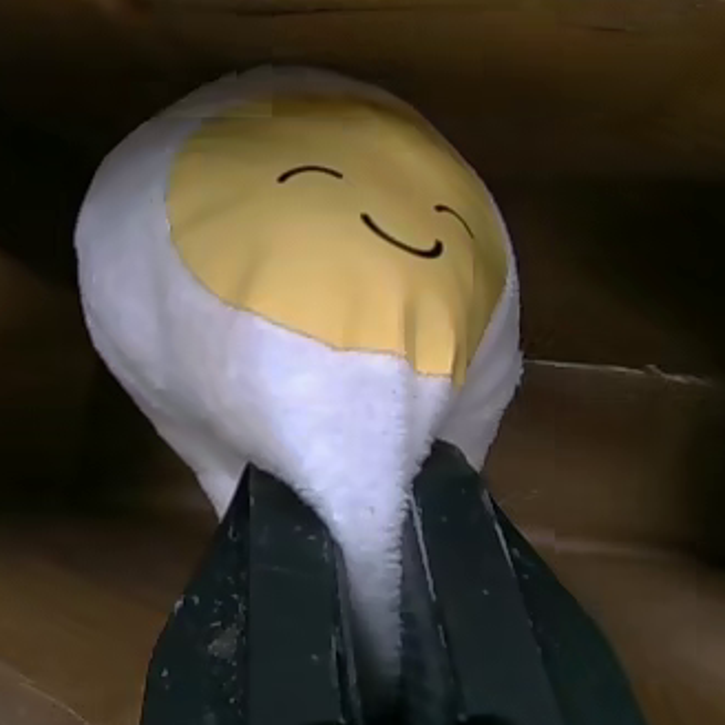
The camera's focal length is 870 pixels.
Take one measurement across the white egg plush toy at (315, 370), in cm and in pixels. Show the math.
Real span ≈ 4.5 cm
Endpoints: (190, 465), (505, 229)
Span in the image = √((505 - 190)² + (465 - 229)²) = 394 px
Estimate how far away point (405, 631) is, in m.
0.069
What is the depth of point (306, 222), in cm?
8.7
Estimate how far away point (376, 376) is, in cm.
7.7
